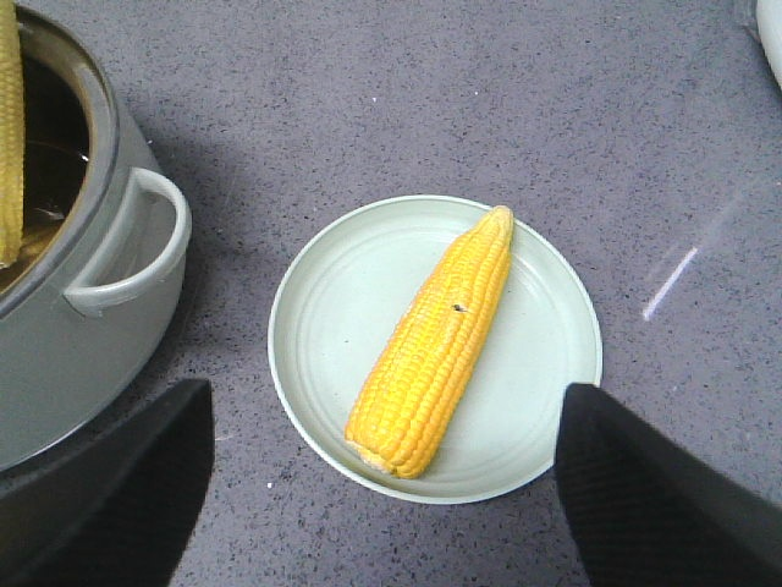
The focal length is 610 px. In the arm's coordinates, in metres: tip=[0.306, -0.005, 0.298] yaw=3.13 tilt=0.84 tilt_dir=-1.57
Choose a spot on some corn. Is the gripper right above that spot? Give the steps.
Corn: pixel (417, 382)
Where the gripper would land: (382, 529)
Offset right in the image ~ 0.017 m
Offset up in the image ~ 0.067 m
Image right, in the arm's axes = (cos(yaw), sin(yaw)) = (cos(3.13), sin(3.13)) = (-1.000, 0.012)
Image up, in the arm's axes = (-sin(yaw), cos(yaw)) = (-0.012, -1.000)
Move = offset right * image right + offset up * image up = 0.017 * (-1.000, 0.012) + 0.067 * (-0.012, -1.000) = (-0.018, -0.067) m
New position = tip + move = (0.306, -0.005) + (-0.018, -0.067) = (0.288, -0.072) m
Distance to move = sqrt((-0.018)**2 + (-0.067)**2) = 0.069 m
Lined up (within 0.02 m)? 0.069 >= 0.02, so no
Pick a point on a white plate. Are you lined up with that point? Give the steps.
White plate: pixel (351, 281)
Where the gripper would land: (382, 529)
Offset right in the image ~ -0.023 m
Offset up in the image ~ 0.147 m
Image right, in the arm's axes = (cos(yaw), sin(yaw)) = (cos(3.13), sin(3.13)) = (-1.000, 0.012)
Image up, in the arm's axes = (-sin(yaw), cos(yaw)) = (-0.012, -1.000)
Move = offset right * image right + offset up * image up = -0.023 * (-1.000, 0.012) + 0.147 * (-0.012, -1.000) = (0.021, -0.147) m
New position = tip + move = (0.306, -0.005) + (0.021, -0.147) = (0.327, -0.152) m
Distance to move = sqrt(0.021**2 + (-0.147)**2) = 0.148 m
Lined up (within 0.02 m)? 0.148 >= 0.02, so no
